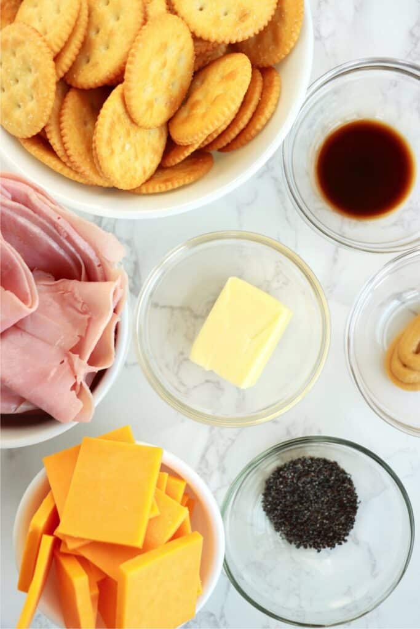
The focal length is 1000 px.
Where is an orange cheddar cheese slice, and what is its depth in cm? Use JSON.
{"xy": [111, 492], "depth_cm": 40.8}
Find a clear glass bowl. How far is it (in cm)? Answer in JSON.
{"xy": [190, 309], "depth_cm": 47.5}
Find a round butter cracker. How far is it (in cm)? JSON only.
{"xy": [158, 71], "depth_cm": 39.9}
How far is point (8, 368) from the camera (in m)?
0.37
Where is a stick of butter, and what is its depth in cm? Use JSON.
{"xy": [240, 333], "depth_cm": 44.7}
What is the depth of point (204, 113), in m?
0.40
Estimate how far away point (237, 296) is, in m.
0.45
